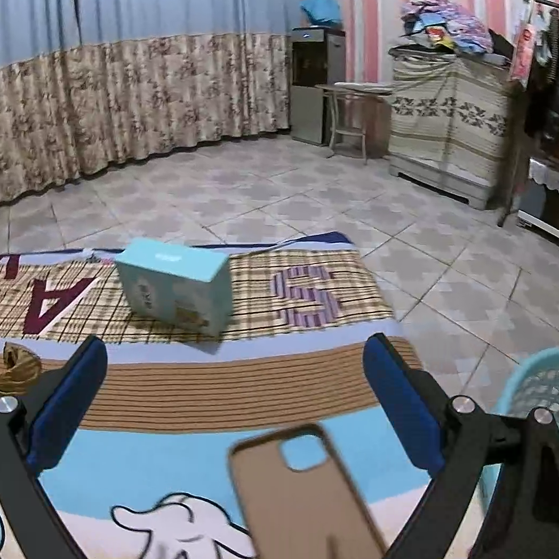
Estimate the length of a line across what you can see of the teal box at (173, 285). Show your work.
Physical size ≈ 8.0 cm
Edges: (165, 322), (182, 245)
Size in the image = √((182 - 165)² + (322 - 245)²) = 79 px
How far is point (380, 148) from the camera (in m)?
2.306
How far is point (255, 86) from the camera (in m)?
2.615
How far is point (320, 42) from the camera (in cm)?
225.4
